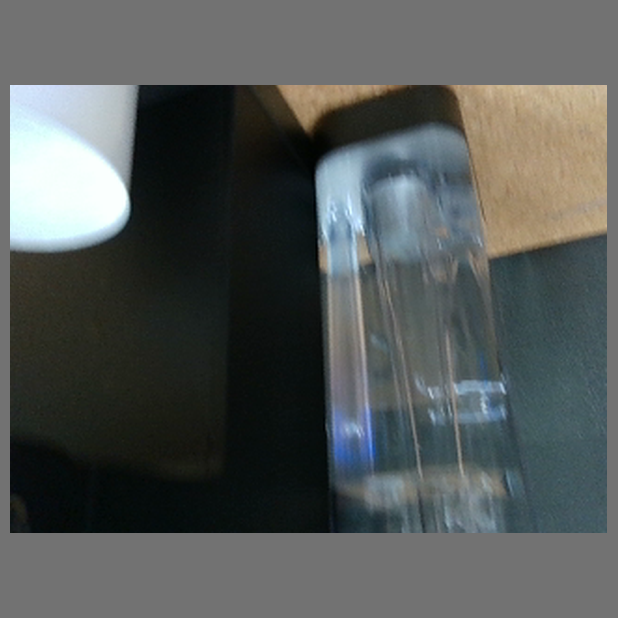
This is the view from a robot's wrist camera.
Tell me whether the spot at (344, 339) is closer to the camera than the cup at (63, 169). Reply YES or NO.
NO
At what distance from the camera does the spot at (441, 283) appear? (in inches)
Roughly 10.2 in
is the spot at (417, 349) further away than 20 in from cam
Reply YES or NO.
NO
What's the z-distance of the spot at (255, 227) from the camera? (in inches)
Roughly 8.7 in
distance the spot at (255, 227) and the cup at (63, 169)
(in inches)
Roughly 3.1 in
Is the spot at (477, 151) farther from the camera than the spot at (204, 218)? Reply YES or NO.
YES
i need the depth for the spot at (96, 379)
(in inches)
Roughly 7.6 in
